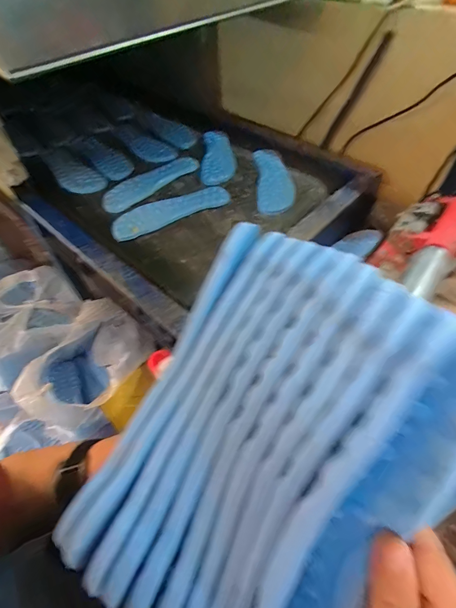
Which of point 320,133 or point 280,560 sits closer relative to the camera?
point 280,560

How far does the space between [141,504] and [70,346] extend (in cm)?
84.0

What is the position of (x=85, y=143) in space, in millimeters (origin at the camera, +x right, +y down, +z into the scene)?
(-394, -442, 898)

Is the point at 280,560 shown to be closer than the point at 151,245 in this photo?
Yes

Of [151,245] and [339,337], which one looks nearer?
[339,337]

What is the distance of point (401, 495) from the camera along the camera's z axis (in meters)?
0.164

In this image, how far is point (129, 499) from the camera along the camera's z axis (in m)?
0.195

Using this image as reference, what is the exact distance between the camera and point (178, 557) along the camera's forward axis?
0.189m

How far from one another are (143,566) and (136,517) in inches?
1.00

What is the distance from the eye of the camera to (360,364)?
16.2 centimetres

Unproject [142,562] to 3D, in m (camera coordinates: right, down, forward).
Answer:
(-0.049, 0.149, 0.187)

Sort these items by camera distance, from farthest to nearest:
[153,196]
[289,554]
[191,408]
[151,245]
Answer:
[153,196]
[151,245]
[191,408]
[289,554]

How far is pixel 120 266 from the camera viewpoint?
57.4cm

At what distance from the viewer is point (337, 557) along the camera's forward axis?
7.31 inches

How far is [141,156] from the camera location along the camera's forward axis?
791 mm

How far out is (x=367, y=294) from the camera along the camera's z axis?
6.70 inches

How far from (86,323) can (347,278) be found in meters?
0.856

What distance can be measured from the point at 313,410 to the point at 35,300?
95.7cm

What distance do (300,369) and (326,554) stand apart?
0.113 meters

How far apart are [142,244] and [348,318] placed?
0.515 metres

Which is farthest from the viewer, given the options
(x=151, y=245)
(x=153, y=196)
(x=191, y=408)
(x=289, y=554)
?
(x=153, y=196)

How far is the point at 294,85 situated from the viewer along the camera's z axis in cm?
83.9

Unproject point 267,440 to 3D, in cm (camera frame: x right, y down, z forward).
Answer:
(2.2, 7.5, 18.0)
